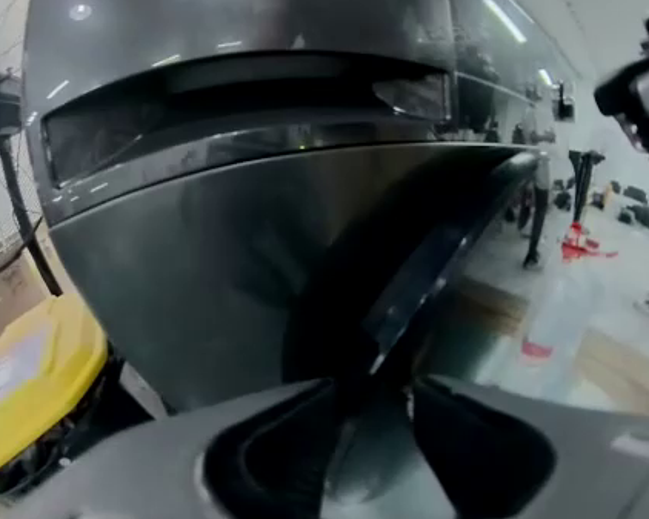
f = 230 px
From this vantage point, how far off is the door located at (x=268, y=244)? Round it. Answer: 11 centimeters
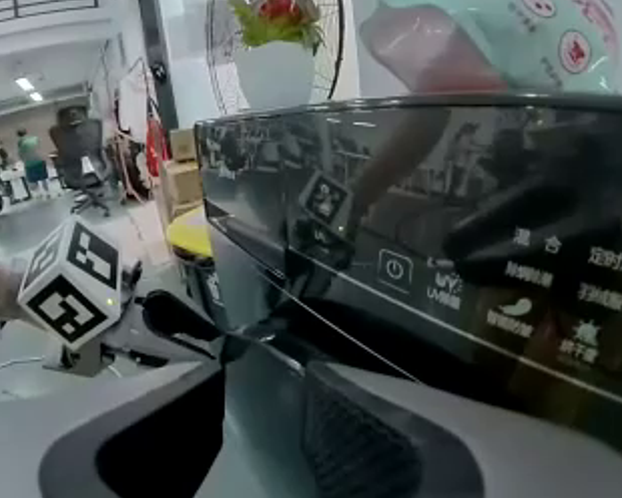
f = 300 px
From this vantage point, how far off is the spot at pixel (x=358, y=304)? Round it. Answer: 17 centimeters
